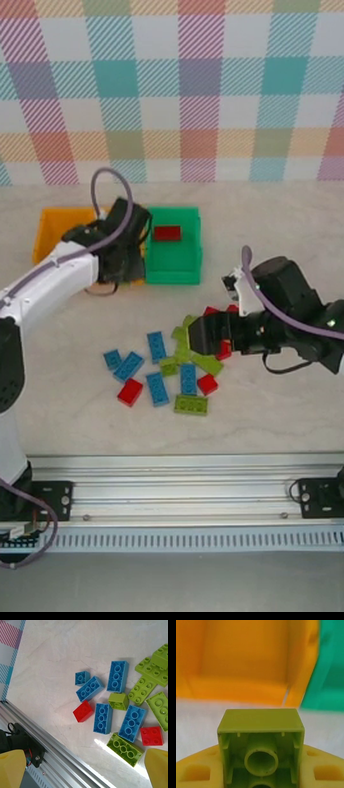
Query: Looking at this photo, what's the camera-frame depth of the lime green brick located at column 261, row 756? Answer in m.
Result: I'd estimate 0.071 m.
